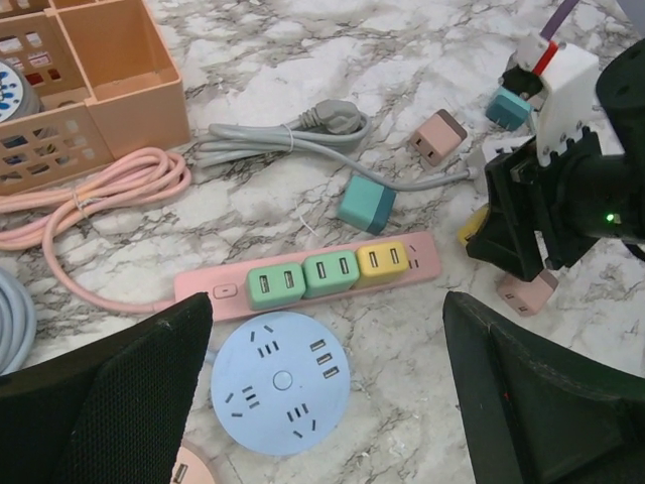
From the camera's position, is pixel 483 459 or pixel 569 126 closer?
pixel 483 459

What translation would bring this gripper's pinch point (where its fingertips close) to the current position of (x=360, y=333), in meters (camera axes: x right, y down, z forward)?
(0.033, 0.062, 0.242)

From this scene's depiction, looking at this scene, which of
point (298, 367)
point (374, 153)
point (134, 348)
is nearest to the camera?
point (134, 348)

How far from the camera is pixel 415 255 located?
39.3cm

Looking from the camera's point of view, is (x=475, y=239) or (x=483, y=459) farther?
(x=475, y=239)

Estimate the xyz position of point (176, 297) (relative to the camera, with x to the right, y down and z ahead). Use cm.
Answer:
(-11.2, 4.3, 34.4)

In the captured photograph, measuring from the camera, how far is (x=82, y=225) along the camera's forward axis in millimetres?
375

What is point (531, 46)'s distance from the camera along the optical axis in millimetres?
275

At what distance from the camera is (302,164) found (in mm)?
431

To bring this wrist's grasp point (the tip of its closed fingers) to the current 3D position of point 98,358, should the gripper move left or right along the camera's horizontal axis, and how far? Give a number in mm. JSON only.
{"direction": "left", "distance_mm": 47}

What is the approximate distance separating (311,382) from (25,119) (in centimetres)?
27.3

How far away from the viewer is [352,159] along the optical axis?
443mm

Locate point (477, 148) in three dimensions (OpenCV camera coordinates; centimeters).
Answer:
(17.3, -10.4, 47.8)

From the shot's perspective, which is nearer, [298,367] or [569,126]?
[569,126]

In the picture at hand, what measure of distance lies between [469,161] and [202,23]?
0.315m

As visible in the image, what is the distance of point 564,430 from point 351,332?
0.326m

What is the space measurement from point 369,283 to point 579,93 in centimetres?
20.4

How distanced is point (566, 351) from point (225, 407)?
0.284 metres

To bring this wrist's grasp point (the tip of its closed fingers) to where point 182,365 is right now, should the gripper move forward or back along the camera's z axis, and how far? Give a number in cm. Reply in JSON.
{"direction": "back", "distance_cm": 2.4}

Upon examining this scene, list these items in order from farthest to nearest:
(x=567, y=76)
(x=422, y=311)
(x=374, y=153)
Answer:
(x=374, y=153) > (x=422, y=311) > (x=567, y=76)

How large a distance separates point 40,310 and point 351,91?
0.350 m

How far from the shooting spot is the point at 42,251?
0.363m

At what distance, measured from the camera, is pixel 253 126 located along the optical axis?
0.404 m

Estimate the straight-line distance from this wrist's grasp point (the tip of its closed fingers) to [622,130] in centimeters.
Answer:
17.2

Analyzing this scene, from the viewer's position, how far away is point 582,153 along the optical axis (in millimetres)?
298

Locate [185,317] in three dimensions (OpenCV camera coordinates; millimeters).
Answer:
(-39, 21, 127)

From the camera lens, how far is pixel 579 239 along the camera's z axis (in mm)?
310
